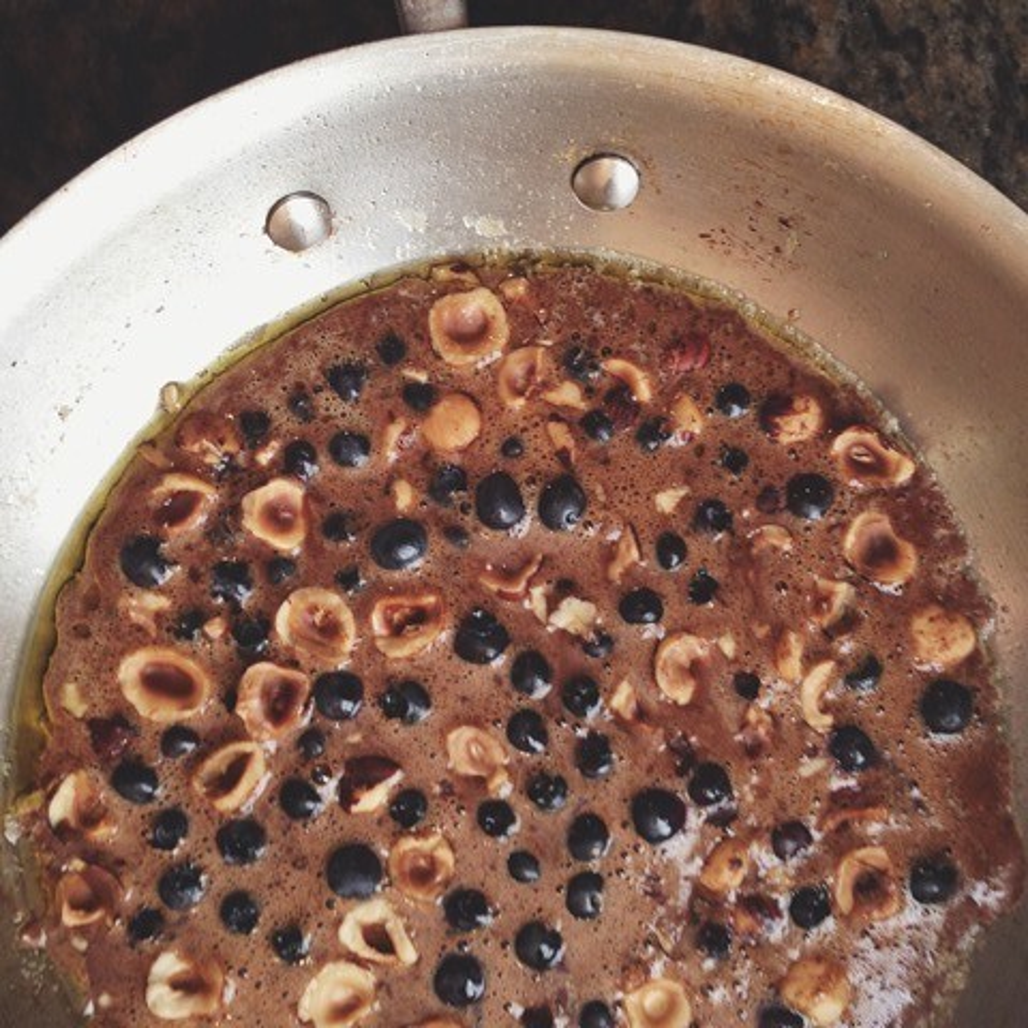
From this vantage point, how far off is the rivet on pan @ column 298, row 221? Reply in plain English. The depth is 387 mm.
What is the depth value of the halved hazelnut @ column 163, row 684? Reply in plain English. The depth is 378 mm.
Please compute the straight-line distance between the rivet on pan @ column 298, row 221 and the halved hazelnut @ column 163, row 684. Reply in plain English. 99 mm or so.
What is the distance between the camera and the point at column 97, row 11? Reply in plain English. Maybe 400 mm.
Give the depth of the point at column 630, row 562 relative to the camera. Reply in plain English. Its depth is about 378 mm.
